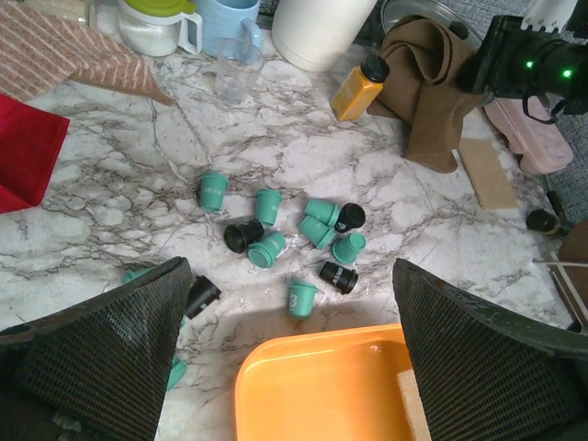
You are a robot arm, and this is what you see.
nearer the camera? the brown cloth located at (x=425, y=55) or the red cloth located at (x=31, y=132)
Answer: red cloth
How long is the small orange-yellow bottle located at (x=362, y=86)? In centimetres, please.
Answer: 11.1
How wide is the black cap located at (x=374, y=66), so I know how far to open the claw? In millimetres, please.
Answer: 40
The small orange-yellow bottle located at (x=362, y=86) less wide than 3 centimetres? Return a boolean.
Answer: false
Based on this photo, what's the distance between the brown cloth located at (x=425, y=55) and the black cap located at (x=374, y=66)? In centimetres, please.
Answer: 8.0
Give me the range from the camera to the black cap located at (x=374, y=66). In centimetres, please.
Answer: 51.6
